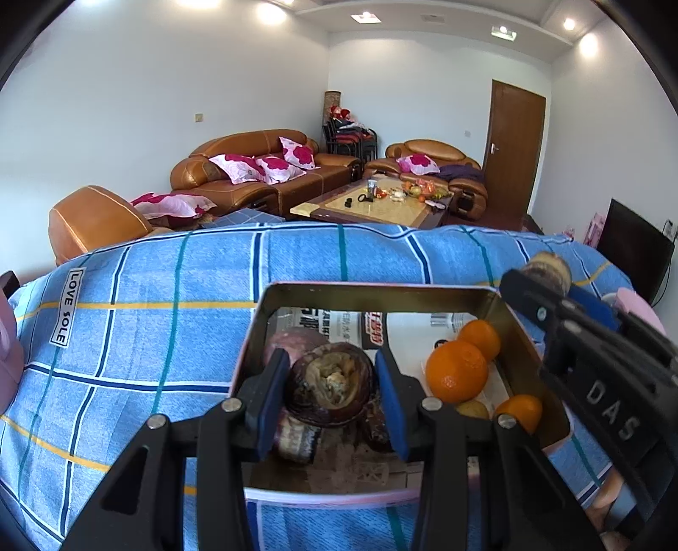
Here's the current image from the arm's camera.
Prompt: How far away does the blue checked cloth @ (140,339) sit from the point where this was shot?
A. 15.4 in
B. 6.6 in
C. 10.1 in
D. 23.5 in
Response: B

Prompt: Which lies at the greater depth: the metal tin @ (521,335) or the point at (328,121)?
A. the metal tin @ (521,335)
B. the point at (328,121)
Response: B

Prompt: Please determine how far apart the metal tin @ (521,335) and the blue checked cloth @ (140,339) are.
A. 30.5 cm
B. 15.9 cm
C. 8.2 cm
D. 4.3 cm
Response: A

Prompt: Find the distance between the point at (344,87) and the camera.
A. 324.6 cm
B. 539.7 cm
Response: A

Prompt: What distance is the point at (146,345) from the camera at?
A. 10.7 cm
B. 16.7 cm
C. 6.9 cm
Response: B

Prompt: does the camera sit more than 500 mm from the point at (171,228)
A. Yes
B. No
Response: A

